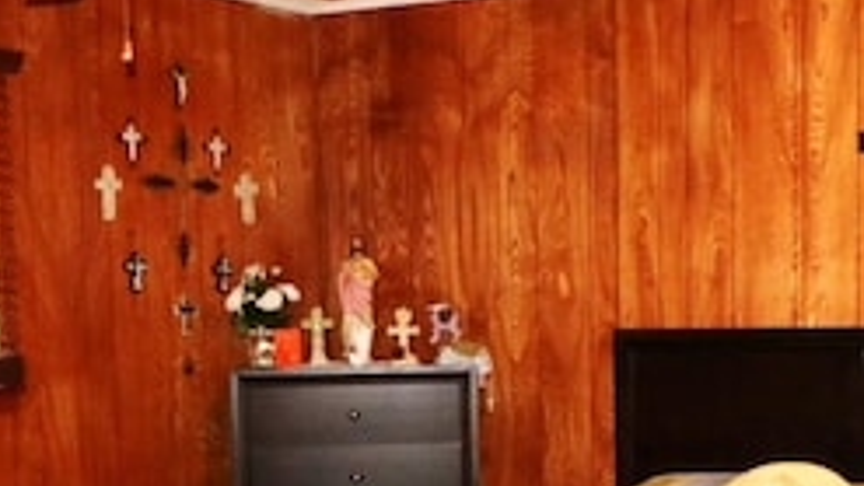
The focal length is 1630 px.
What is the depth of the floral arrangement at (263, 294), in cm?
504.3
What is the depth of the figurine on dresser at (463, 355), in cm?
530.5
